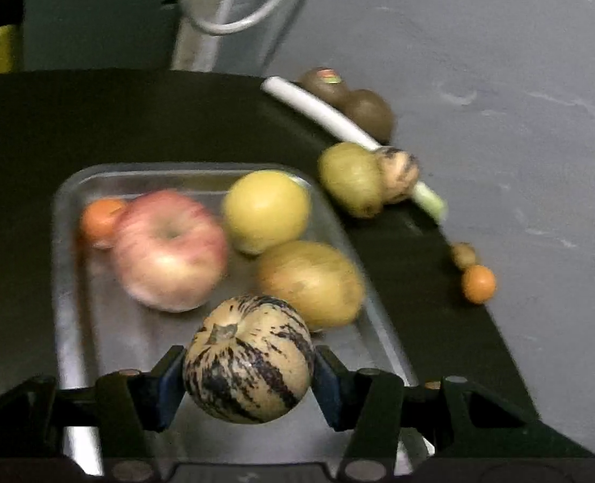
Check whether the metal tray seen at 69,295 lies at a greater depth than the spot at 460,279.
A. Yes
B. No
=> B
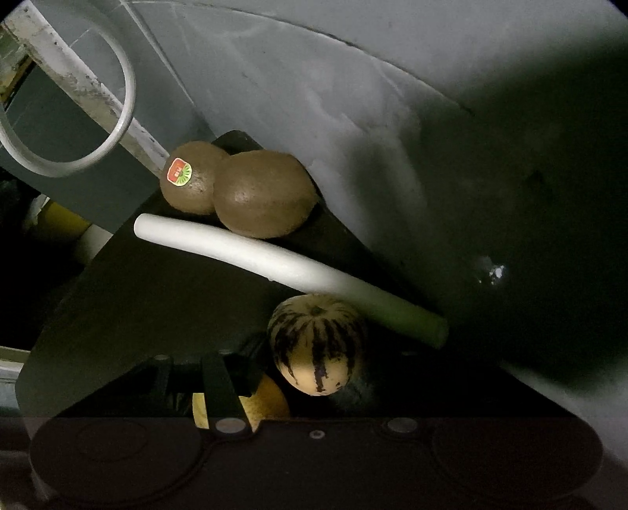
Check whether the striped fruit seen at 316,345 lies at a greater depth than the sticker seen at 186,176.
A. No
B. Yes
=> A
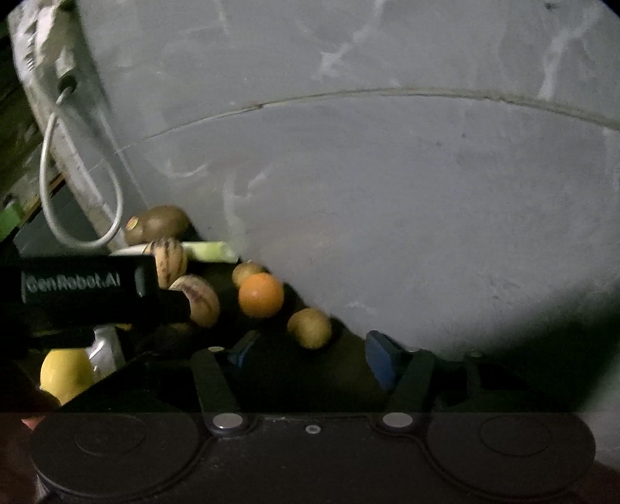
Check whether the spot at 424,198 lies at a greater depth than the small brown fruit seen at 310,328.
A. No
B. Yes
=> A
